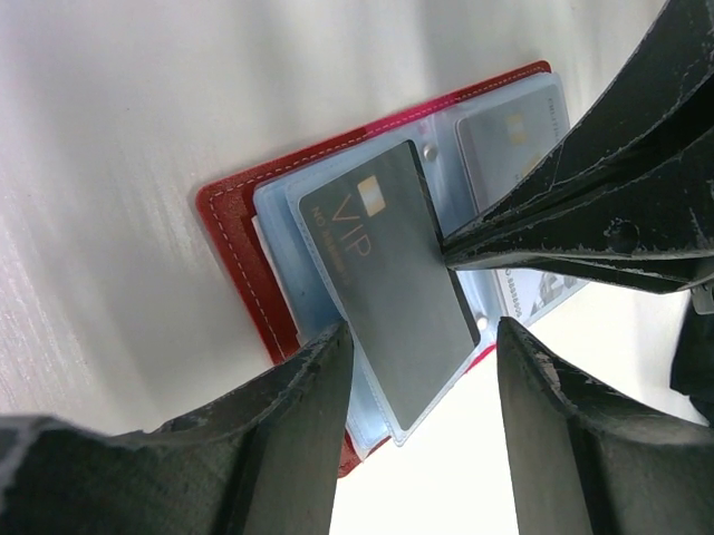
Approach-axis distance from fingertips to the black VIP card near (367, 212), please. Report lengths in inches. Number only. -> 1.2
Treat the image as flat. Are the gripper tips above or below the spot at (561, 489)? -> above
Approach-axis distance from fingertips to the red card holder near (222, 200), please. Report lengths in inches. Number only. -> 0.7
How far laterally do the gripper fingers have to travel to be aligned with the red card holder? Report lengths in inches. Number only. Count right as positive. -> -2.1
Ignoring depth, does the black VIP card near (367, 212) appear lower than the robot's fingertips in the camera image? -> no
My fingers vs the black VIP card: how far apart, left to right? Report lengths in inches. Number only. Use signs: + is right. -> -0.7
